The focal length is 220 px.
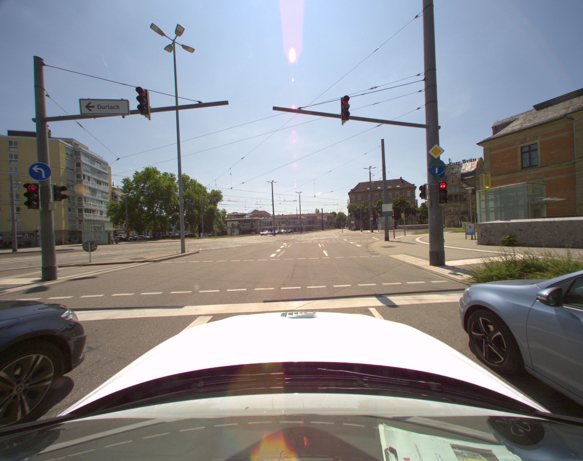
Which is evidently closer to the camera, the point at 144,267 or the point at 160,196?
the point at 144,267

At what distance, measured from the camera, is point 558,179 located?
2154 centimetres

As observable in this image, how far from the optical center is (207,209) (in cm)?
7302

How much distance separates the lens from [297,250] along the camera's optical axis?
51.7ft

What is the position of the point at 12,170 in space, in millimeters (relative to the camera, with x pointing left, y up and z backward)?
(59222, 12048, -45682)

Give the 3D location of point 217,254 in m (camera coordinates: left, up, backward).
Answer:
(5.13, -1.66, -14.31)

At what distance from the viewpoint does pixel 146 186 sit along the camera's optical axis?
62.1 m

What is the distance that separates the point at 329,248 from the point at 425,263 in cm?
836

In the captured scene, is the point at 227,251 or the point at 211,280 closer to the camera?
the point at 211,280

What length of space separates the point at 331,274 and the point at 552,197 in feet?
95.2

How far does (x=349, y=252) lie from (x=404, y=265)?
5.70 meters

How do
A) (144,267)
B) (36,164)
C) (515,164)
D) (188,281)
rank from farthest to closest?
(515,164) → (144,267) → (36,164) → (188,281)

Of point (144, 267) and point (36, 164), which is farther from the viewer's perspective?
point (144, 267)

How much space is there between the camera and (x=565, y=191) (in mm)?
21188

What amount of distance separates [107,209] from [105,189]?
13.2 metres

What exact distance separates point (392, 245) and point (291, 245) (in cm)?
858

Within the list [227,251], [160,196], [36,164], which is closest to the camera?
[36,164]

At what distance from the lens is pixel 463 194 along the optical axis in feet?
262

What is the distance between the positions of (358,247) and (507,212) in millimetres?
13134

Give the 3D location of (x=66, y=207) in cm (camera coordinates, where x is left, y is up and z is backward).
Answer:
(5122, 472, -4869)

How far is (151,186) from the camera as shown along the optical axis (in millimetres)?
54517

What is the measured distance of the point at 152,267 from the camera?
31.8ft

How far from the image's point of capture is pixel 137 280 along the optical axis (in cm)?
719
